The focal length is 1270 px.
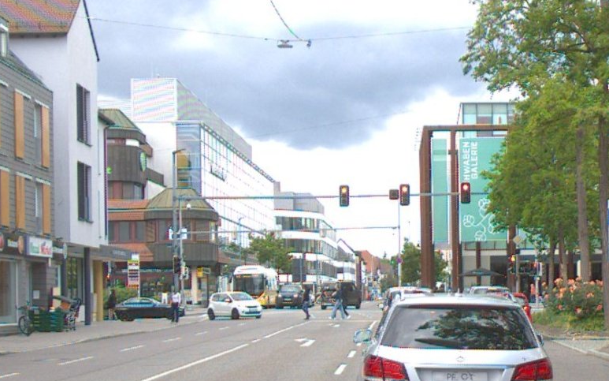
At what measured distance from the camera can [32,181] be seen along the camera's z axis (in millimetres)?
48283

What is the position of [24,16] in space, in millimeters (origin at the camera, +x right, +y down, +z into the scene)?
(-11686, -6883, 55782)

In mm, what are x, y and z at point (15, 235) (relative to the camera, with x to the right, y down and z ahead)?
(-10018, 1534, 45735)

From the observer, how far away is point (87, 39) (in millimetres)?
57855

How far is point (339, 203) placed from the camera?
64.5 metres

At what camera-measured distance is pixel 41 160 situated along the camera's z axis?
49798mm

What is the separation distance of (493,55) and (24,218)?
18.6m

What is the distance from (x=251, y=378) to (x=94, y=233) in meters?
36.7

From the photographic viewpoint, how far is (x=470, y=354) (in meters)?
10.6

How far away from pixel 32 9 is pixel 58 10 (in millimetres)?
1255

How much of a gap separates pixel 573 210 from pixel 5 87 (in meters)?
21.6

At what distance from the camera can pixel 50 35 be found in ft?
178

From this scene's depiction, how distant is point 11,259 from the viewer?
45448 mm

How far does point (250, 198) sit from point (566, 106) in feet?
91.4

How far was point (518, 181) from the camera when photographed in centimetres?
5192

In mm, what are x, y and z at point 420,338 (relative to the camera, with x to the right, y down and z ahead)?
(978, 1191, 10689)

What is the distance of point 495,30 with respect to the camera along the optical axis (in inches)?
1967
